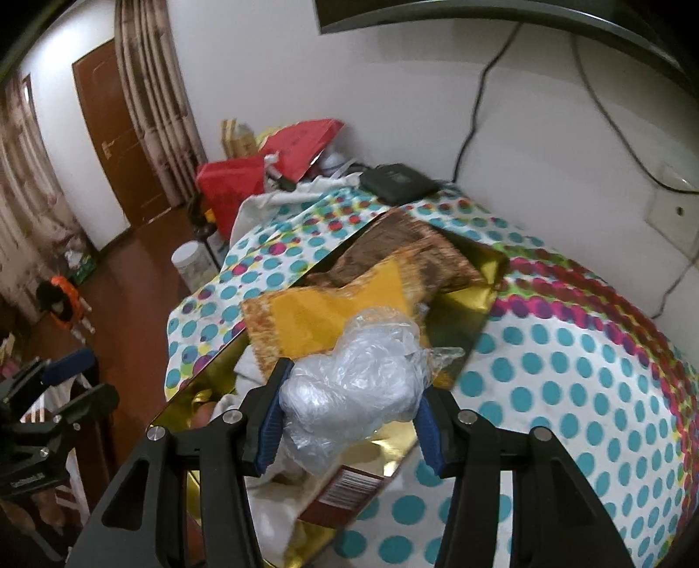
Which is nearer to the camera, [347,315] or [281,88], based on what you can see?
[347,315]

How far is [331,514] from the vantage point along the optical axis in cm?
11.7

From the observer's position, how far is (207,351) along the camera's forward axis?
0.861ft

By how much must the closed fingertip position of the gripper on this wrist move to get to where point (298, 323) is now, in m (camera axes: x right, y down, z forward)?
(-0.036, -0.018, 0.051)

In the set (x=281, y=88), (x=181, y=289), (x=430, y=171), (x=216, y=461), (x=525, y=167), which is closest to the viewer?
(x=216, y=461)

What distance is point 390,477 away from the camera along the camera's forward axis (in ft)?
0.546

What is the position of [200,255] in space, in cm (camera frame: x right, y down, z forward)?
(-31.7, -8.8, 50.7)

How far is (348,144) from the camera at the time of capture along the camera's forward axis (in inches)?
21.91

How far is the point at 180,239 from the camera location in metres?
1.739

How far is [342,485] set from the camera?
11.6cm

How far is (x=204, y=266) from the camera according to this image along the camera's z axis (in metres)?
0.527

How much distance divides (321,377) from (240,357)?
0.471 feet

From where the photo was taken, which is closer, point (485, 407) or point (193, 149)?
point (485, 407)

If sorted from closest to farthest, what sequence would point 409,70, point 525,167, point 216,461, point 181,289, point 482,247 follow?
1. point 216,461
2. point 482,247
3. point 525,167
4. point 409,70
5. point 181,289

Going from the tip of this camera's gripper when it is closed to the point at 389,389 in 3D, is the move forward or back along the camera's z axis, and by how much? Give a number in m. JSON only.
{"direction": "back", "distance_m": 0.042}

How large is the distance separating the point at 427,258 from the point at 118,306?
6.604 feet

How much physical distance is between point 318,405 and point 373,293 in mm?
113

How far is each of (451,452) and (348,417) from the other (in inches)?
1.51

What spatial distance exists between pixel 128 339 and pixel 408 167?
1.613m

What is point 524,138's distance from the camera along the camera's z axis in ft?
0.852

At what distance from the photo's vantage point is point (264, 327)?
185mm

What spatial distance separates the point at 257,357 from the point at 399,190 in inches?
13.33

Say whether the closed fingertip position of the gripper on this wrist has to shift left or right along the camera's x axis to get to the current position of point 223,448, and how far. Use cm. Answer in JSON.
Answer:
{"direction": "left", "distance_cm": 3.5}

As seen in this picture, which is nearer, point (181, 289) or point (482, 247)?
point (482, 247)

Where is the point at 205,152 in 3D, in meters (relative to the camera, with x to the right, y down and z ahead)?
(-1.365, -1.370, 2.028)

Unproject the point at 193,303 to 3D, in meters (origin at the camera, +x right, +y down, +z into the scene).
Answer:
(-0.207, 0.008, 0.317)

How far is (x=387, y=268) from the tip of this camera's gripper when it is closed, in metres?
0.086
